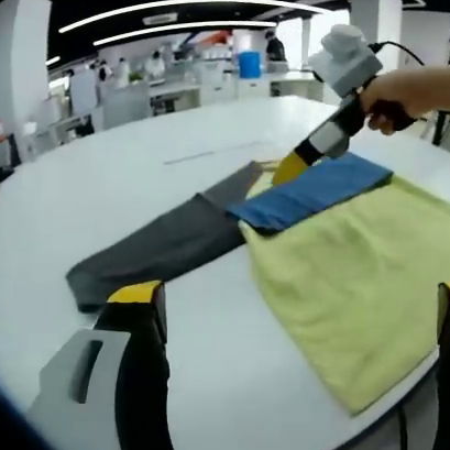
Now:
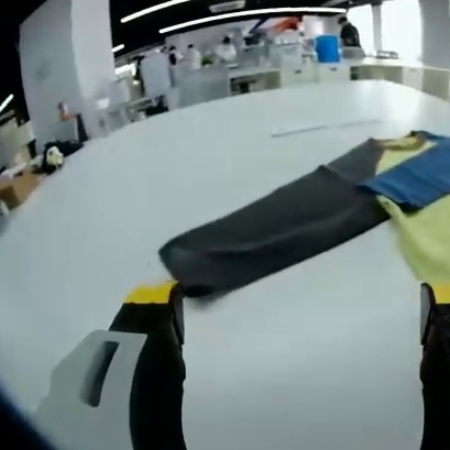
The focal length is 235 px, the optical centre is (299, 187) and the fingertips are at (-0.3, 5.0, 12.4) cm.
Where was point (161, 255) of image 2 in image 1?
[67, 280]
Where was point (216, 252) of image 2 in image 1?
[108, 275]
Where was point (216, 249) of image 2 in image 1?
[108, 272]
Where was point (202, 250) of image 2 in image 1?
[99, 273]
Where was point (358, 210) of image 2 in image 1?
[220, 235]
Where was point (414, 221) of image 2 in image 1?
[270, 245]
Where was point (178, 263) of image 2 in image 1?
[80, 286]
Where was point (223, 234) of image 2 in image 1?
[115, 259]
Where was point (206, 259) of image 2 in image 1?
[101, 281]
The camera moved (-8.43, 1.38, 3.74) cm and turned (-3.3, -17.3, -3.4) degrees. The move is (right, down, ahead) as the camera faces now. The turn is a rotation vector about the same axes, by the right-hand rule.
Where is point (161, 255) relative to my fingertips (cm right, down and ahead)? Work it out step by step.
In image 1: (67, 280)
Lens distortion: too large to triangulate
Estimated depth: about 22.0 cm
Right of the camera: about -15.5 cm
Down from the camera: about 7.6 cm
From the fingertips = (right, down, depth) - fingertips = (-15.5, 7.6, 22.0) - (-0.3, 5.0, 12.4) = (-15.2, 2.6, 9.6) cm
Is that point where the fingertips would close? no
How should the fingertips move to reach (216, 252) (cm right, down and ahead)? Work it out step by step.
In image 1: (108, 275)
Lens distortion: too large to triangulate
Estimated depth: about 22.0 cm
Right of the camera: about -8.5 cm
Down from the camera: about 6.6 cm
From the fingertips = (right, down, depth) - fingertips = (-8.5, 6.6, 22.0) - (-0.3, 5.0, 12.4) = (-8.2, 1.6, 9.6) cm
Is that point where the fingertips would close? no
